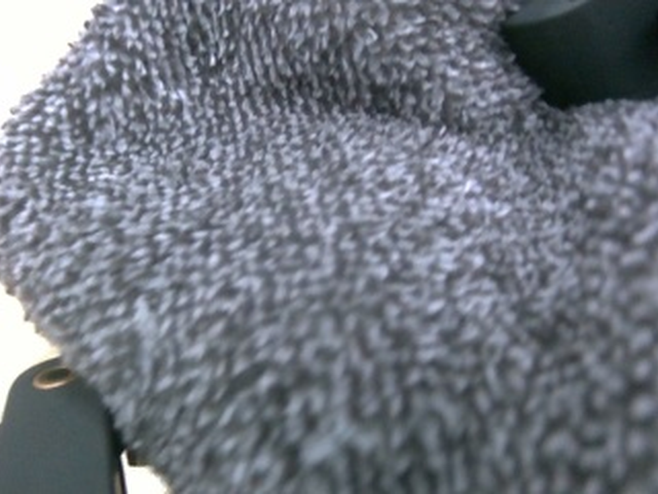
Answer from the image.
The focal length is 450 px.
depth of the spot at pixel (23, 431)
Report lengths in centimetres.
About 6.3 centimetres.
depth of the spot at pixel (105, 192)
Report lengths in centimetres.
About 7.8 centimetres.
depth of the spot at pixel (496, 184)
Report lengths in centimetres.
About 6.7 centimetres.
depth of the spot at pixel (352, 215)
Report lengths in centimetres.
About 6.5 centimetres.
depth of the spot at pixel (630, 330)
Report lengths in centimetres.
About 4.7 centimetres.
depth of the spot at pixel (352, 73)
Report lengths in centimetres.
About 8.1 centimetres.
